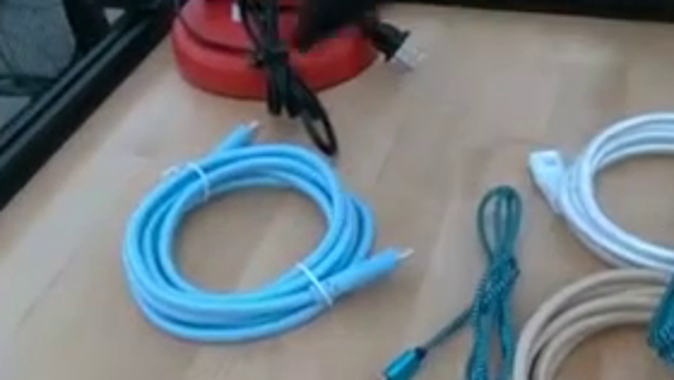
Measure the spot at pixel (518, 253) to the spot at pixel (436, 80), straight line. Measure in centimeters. 18.1
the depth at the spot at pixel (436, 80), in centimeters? 54.3
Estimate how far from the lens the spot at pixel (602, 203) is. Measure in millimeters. 422
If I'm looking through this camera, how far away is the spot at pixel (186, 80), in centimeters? 57.8
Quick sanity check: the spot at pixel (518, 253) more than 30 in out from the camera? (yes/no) No.
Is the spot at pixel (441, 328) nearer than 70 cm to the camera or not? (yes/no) Yes.
